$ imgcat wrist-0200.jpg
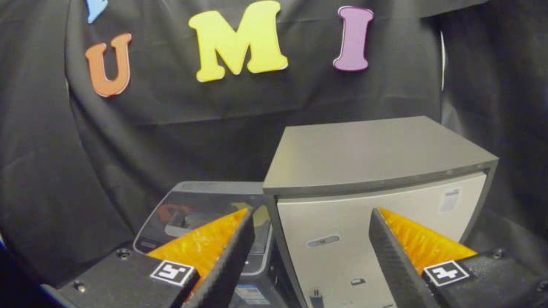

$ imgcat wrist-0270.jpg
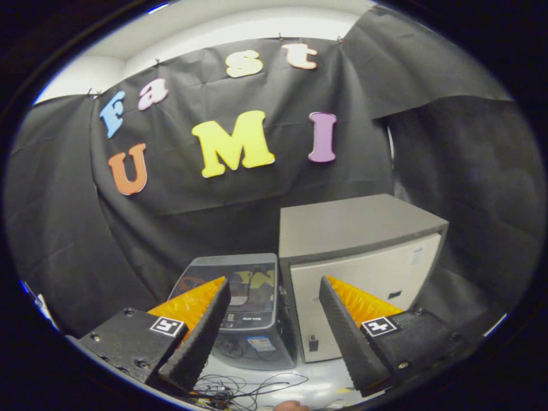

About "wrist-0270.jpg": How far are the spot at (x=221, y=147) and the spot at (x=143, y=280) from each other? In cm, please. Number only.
64.7
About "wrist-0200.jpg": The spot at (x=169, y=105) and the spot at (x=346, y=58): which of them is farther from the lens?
spot at (x=169, y=105)
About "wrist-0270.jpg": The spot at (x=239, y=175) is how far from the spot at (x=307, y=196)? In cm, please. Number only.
17.3
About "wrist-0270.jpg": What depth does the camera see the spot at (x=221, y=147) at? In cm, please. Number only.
40.4
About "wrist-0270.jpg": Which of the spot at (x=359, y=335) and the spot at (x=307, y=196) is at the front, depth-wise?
spot at (x=359, y=335)
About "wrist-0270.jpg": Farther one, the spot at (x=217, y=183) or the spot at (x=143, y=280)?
spot at (x=143, y=280)
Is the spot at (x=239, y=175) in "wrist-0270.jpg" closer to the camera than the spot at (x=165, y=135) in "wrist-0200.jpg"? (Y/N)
Y
